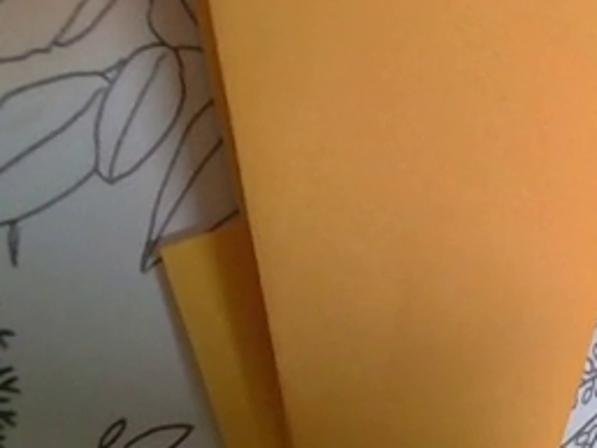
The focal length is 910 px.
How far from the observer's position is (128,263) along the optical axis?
74 mm

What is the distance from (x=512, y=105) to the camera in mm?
78

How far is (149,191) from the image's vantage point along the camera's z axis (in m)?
0.07

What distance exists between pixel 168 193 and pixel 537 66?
1.31 inches

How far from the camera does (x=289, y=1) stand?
0.07m

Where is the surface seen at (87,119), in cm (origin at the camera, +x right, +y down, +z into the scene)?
(-1.5, -0.8, 7.2)

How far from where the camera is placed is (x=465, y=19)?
75 millimetres

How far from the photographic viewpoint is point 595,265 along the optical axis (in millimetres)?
86

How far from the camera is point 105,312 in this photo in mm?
73

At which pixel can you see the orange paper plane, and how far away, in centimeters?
(451,61), 7.5 centimeters

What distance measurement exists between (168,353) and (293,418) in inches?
0.45

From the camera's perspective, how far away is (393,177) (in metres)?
0.07

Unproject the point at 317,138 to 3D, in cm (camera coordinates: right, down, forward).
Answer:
(0.2, -0.7, 7.3)

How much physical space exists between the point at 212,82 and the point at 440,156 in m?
0.02
